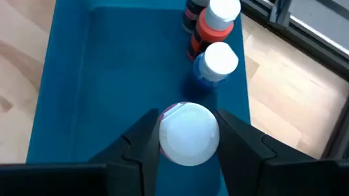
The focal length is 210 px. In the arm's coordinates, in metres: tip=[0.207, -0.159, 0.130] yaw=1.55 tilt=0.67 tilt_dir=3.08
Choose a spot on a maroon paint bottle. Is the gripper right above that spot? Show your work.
Maroon paint bottle: pixel (188, 133)
Spot straight below the gripper: (191, 118)
Offset right in the picture ≈ -0.004 m
Offset up in the picture ≈ -0.008 m
Picture right, in the arm's axes = (cos(yaw), sin(yaw)) = (cos(1.55), sin(1.55)) = (0.021, 1.000)
Picture up, in the arm's axes = (-sin(yaw), cos(yaw)) = (-1.000, 0.021)
Move = offset right × picture right + offset up × picture up = -0.004 × (0.021, 1.000) + (-0.008) × (-1.000, 0.021) = (0.008, -0.004) m
Goal = tip + move = (0.207, -0.159) + (0.008, -0.004) = (0.215, -0.163) m
Distance to move = √(0.008² + (-0.004)²) = 0.009 m
Lined up (within 0.02 m)? 0.009 < 0.02, so yes
